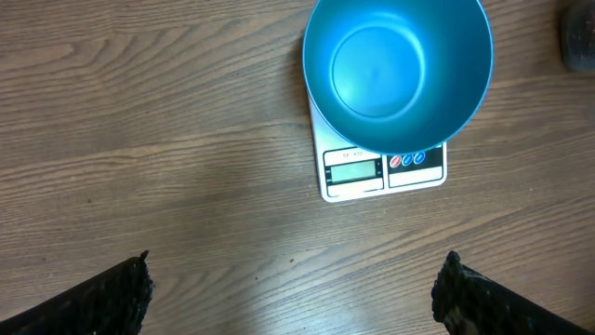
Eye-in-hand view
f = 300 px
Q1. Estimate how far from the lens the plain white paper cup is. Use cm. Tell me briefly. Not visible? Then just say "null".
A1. null

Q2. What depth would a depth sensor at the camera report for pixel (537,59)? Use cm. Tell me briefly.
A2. 37.2cm or so.

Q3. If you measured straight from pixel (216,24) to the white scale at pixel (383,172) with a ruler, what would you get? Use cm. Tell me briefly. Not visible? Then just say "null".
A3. It comes to 25.4cm.

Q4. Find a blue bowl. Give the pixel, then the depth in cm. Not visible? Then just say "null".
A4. (399,74), 32.5cm

